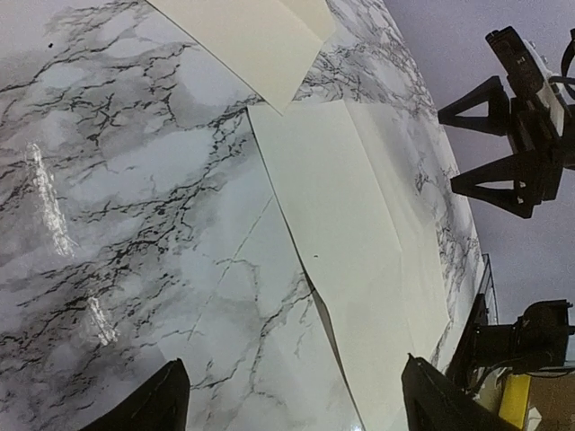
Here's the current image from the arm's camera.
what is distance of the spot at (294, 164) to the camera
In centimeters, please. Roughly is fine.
18 centimeters

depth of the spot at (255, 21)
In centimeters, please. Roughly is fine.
18 centimeters

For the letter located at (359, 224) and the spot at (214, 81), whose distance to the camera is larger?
the letter located at (359, 224)

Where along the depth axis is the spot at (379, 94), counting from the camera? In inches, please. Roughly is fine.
11 inches

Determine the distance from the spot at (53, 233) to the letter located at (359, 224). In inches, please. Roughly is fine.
7 inches

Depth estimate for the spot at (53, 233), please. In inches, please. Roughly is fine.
4 inches

